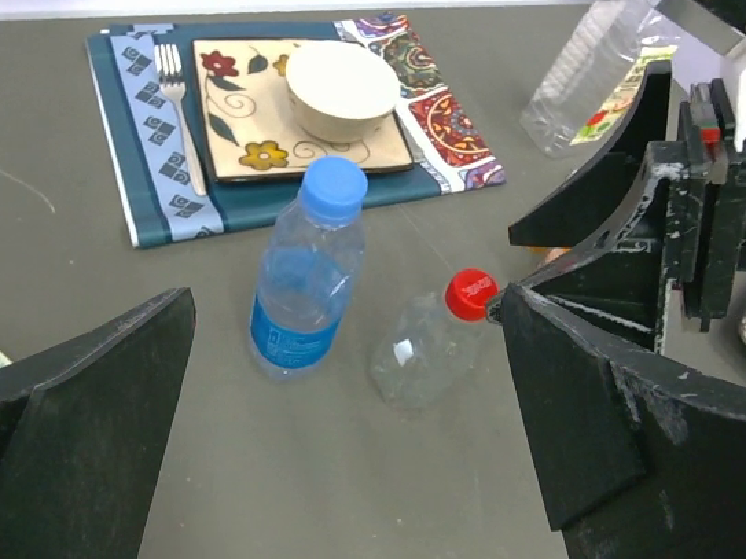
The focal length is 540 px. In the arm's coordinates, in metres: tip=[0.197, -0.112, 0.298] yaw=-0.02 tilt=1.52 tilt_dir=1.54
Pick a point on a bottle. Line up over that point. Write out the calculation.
Bottle: pixel (312, 260)
Going straight down, the gripper lands at: (262, 497)
Gap right in the image ≈ 0.004 m
Gap up in the image ≈ 0.084 m
Image right, in the arm's axes = (cos(yaw), sin(yaw)) = (cos(-0.02), sin(-0.02)) = (1.000, -0.020)
Image up, in the arm's axes = (-sin(yaw), cos(yaw)) = (0.020, 1.000)
Move = gap right × image right + gap up × image up = 0.004 × (1.000, -0.020) + 0.084 × (0.020, 1.000) = (0.006, 0.084) m
Goal = tip + move = (0.197, -0.112) + (0.006, 0.084) = (0.203, -0.028) m
Length of the move = √(0.006² + 0.084²) = 0.084 m
Lined up before the move (within 0.02 m)? 0.084 ≥ 0.02, so no
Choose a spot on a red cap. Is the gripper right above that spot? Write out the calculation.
Red cap: pixel (470, 290)
Going straight down, the gripper lands at: (262, 497)
Gap right in the image ≈ 0.101 m
Gap up in the image ≈ 0.088 m
Image right, in the arm's axes = (cos(yaw), sin(yaw)) = (cos(-0.02), sin(-0.02)) = (1.000, -0.020)
Image up, in the arm's axes = (-sin(yaw), cos(yaw)) = (0.020, 1.000)
Move = gap right × image right + gap up × image up = 0.101 × (1.000, -0.020) + 0.088 × (0.020, 1.000) = (0.103, 0.086) m
Goal = tip + move = (0.197, -0.112) + (0.103, 0.086) = (0.300, -0.026) m
Length of the move = √(0.103² + 0.086²) = 0.134 m
Lined up (within 0.02 m)? 0.134 ≥ 0.02, so no
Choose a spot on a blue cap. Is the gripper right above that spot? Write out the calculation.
Blue cap: pixel (333, 184)
Going straight down, the gripper lands at: (262, 497)
Gap right in the image ≈ 0.007 m
Gap up in the image ≈ 0.100 m
Image right, in the arm's axes = (cos(yaw), sin(yaw)) = (cos(-0.02), sin(-0.02)) = (1.000, -0.020)
Image up, in the arm's axes = (-sin(yaw), cos(yaw)) = (0.020, 1.000)
Move = gap right × image right + gap up × image up = 0.007 × (1.000, -0.020) + 0.100 × (0.020, 1.000) = (0.009, 0.100) m
Goal = tip + move = (0.197, -0.112) + (0.009, 0.100) = (0.206, -0.012) m
Length of the move = √(0.009² + 0.100²) = 0.100 m
Lined up (within 0.02 m)? 0.100 ≥ 0.02, so no
